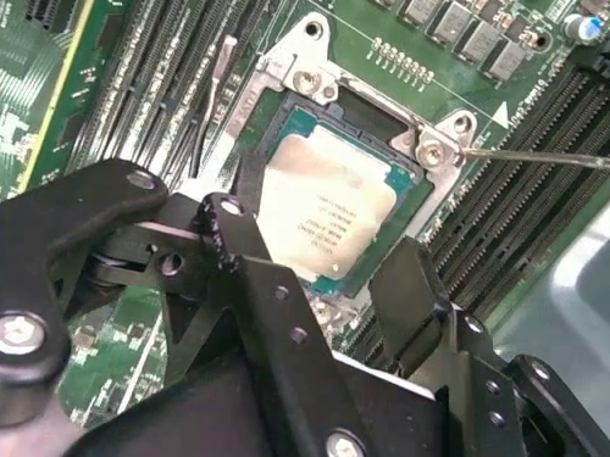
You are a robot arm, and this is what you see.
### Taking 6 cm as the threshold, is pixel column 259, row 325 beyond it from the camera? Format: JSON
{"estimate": true}

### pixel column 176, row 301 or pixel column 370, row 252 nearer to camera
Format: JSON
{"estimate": "pixel column 176, row 301"}

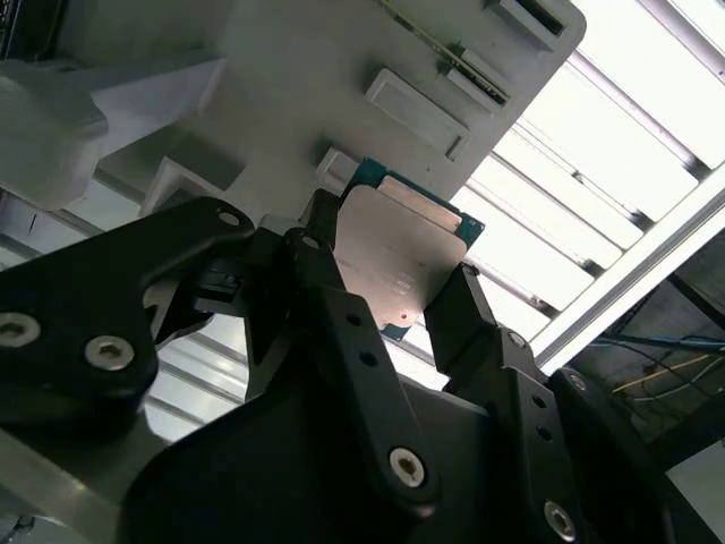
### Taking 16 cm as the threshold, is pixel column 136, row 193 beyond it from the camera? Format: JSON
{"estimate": true}

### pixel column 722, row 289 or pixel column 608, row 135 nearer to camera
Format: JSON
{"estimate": "pixel column 608, row 135"}

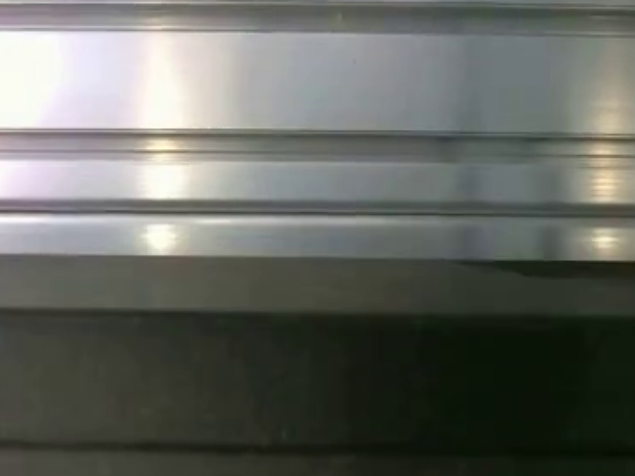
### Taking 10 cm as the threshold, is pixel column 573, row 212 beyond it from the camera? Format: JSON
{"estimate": true}

